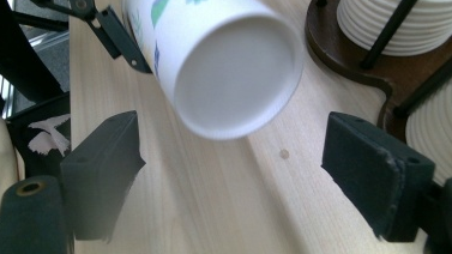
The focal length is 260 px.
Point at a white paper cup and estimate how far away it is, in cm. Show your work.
Pixel: (222, 48)
Endpoints: (154, 72), (268, 8)
Apparent span = sqrt((268 - 154)^2 + (72 - 8)^2) = 131 px
True span ≈ 4.7 cm
Distance from the camera = focal length * true span / apparent span = 260 * 4.7 / 131 = 9.3 cm
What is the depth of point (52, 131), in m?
0.319
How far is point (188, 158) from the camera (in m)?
0.182
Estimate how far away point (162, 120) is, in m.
0.200
